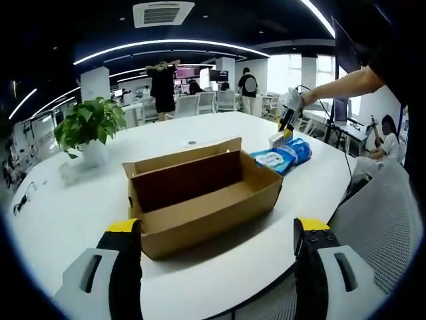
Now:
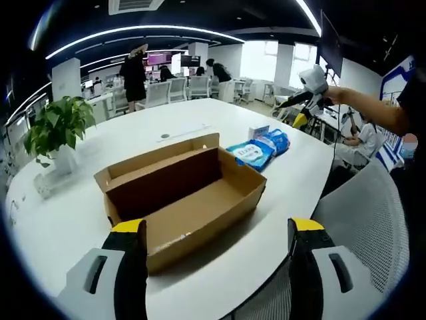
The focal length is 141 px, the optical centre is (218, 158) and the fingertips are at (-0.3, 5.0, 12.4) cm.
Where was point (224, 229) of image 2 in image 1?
[239, 224]
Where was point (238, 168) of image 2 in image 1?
[257, 169]
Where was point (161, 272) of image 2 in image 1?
[169, 257]
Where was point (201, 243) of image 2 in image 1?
[214, 232]
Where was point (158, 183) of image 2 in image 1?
[181, 177]
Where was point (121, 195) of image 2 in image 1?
[145, 183]
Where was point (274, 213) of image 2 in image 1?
[290, 216]
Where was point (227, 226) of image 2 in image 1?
[243, 221]
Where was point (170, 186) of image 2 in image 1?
[192, 182]
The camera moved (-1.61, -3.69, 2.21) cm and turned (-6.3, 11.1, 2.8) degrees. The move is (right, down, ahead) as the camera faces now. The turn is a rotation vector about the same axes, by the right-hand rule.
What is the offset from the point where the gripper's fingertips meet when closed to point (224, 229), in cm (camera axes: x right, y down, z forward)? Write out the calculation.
In image 1: (239, 224)
Lens distortion: too large to triangulate
Estimated depth ≈ 24.0 cm
Right of the camera ≈ 1.2 cm
Down from the camera ≈ 13.3 cm
Offset = (right, down, depth) - fingertips = (1.2, 13.3, 24.0) - (-0.3, 5.0, 12.4) = (1.5, 8.3, 11.6) cm
Between the fingers? no
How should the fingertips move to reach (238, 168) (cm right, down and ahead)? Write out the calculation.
In image 1: (257, 169)
Lens distortion: small
Corrected for the turn = (257, 169) rotated by (6.3, -11.1, -2.8) degrees = (229, 152)
Disparity in y = 152 - 168 = -16 px
Pixels from centre = 152 - 158 = -6 px
Depth = (focal length × move down - pixels from centre × move ahead) / disparity = (141 × (-3.69) - (-6) × 2.21) / (-16) = (-520.29 - (-13.26)) / (-16) = -507.03 / (-16) = 31.7 cm
Right of the camera ≈ 4.7 cm
Down from the camera ≈ 2.2 cm
Offset = (right, down, depth) - fingertips = (4.7, 2.2, 31.7) - (-0.3, 5.0, 12.4) = (5.0, -2.8, 19.3) cm
Between the fingers? no
